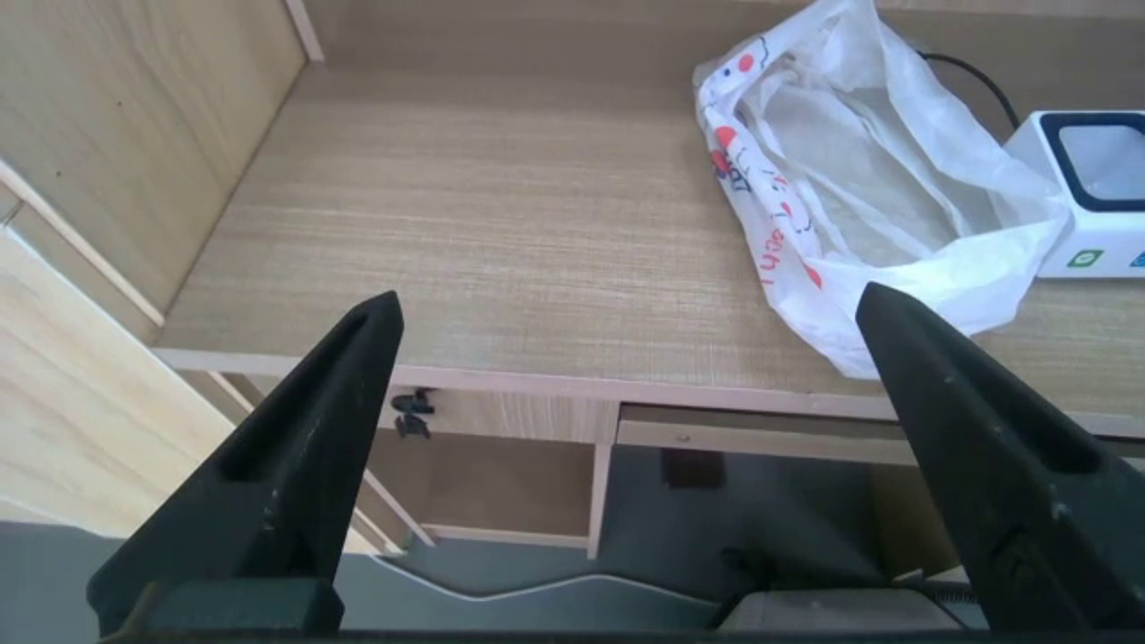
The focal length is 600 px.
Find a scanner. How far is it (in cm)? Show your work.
Location: (1094, 170)
Edges: (1075, 111), (1075, 278)
Apparent span = 278 − 111 = 167 px
Actual span ≈ 12.1 cm
Distance = focal length × actual span / apparent span = 600 × 12.1 / 167 = 43.5 cm
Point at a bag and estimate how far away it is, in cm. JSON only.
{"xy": [859, 179], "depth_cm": 47.8}
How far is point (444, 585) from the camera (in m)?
0.973
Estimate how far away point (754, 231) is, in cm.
40.6
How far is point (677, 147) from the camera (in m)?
0.506
